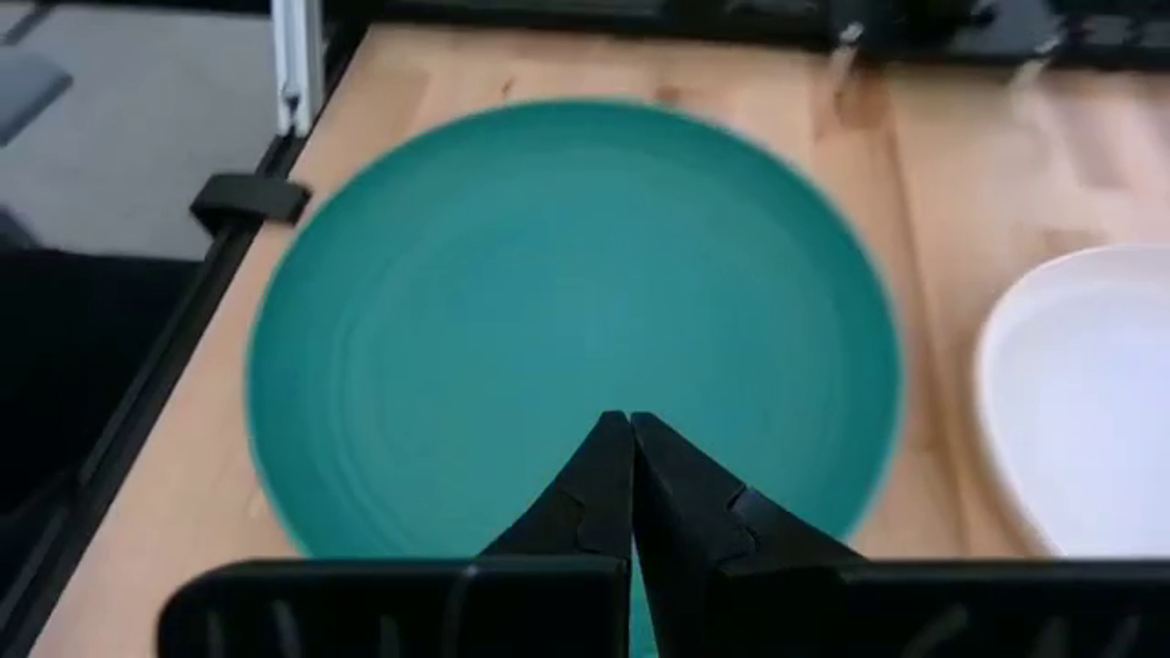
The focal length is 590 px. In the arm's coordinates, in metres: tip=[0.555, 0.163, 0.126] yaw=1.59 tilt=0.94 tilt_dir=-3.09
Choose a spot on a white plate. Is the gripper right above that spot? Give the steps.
White plate: pixel (1074, 340)
Going straight down, the gripper lands at: (623, 572)
Offset right in the image ≈ 0.200 m
Offset up in the image ≈ 0.092 m
Image right, in the arm's axes = (cos(yaw), sin(yaw)) = (cos(1.59), sin(1.59)) = (-0.019, 1.000)
Image up, in the arm's axes = (-sin(yaw), cos(yaw)) = (-1.000, -0.019)
Move = offset right · image right + offset up · image up = 0.200 · (-0.019, 1.000) + 0.092 · (-1.000, -0.019) = (-0.096, 0.198) m
New position = tip + move = (0.555, 0.163) + (-0.096, 0.198) = (0.459, 0.361) m
Distance to move = √((-0.096)² + 0.198²) = 0.220 m
Lined up (within 0.02 m)? 0.220 ≥ 0.02, so no
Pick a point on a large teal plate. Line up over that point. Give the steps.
Large teal plate: pixel (578, 262)
Going straight down, the gripper lands at: (623, 572)
Offset right in the image ≈ -0.016 m
Offset up in the image ≈ 0.140 m
Image right, in the arm's axes = (cos(yaw), sin(yaw)) = (cos(1.59), sin(1.59)) = (-0.019, 1.000)
Image up, in the arm's axes = (-sin(yaw), cos(yaw)) = (-1.000, -0.019)
Move = offset right · image right + offset up · image up = -0.016 · (-0.019, 1.000) + 0.140 · (-1.000, -0.019) = (-0.140, -0.019) m
New position = tip + move = (0.555, 0.163) + (-0.140, -0.019) = (0.415, 0.144) m
Distance to move = √((-0.140)² + (-0.019)²) = 0.141 m
Lined up already (within 0.02 m)? 0.141 ≥ 0.02, so no
